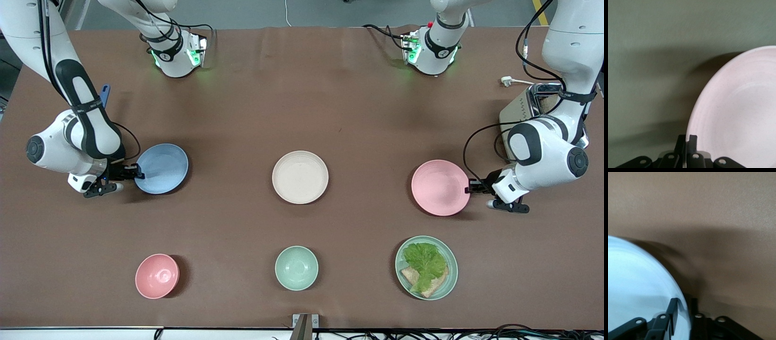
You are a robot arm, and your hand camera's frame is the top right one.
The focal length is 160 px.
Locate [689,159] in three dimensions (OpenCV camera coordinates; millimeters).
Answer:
(-2, 54, 113)

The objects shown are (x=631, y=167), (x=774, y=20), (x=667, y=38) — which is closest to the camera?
(x=631, y=167)

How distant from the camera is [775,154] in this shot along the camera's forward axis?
0.205m

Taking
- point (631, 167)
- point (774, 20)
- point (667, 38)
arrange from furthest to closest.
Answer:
point (774, 20)
point (667, 38)
point (631, 167)

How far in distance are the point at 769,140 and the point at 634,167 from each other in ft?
0.559

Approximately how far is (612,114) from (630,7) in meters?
0.107

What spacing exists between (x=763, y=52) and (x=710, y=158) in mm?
112

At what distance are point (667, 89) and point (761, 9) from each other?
0.140 m

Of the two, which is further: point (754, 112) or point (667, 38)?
point (754, 112)

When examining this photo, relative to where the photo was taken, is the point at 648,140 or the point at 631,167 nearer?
the point at 631,167

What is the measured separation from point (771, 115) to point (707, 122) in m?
0.086

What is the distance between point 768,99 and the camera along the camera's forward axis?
0.189 meters

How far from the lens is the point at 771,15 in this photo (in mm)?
185

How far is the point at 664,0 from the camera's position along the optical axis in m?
0.161

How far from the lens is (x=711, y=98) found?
0.551 ft

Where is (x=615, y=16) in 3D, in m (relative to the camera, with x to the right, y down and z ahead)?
(-0.071, -0.063, 0.154)

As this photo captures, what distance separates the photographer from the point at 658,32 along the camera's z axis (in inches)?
6.43

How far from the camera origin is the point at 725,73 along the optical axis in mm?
162

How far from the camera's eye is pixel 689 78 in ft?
0.579

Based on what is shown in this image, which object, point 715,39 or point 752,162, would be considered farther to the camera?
point 752,162

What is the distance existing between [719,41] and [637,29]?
85 mm

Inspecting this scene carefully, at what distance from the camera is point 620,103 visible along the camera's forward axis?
0.544 ft

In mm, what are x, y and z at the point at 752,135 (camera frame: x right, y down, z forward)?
(76, 64, 194)
